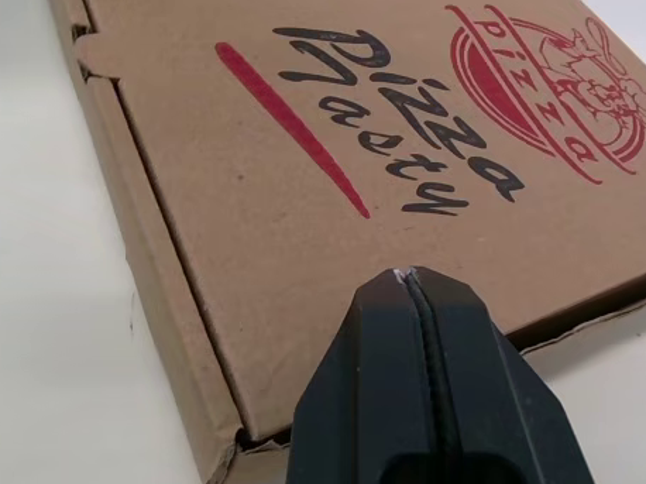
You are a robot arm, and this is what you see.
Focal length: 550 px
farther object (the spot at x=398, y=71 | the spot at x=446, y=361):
the spot at x=398, y=71
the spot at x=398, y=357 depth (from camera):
3 inches
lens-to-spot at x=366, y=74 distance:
6 inches
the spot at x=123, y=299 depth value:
6 inches
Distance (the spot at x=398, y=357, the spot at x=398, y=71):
4 inches
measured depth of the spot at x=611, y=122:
6 inches
